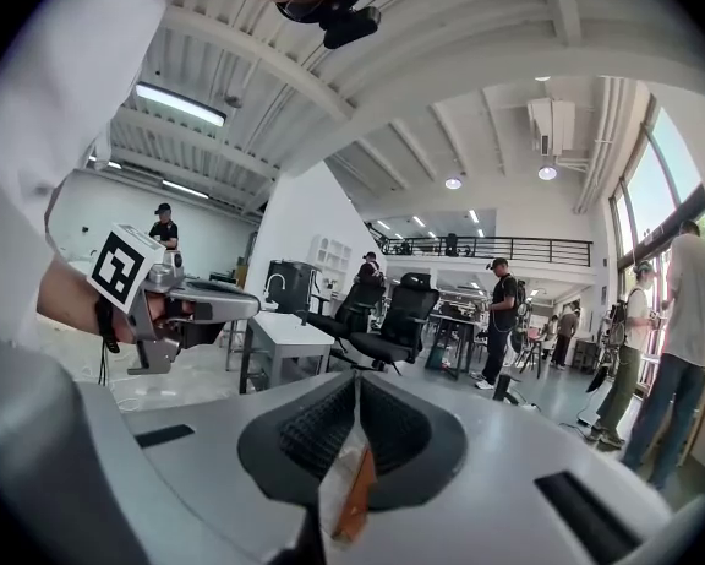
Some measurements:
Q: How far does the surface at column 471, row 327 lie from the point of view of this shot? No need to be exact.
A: 2.4 m.
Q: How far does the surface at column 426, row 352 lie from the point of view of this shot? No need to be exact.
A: 3.3 m.
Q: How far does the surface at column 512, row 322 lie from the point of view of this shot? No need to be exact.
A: 1.7 m.
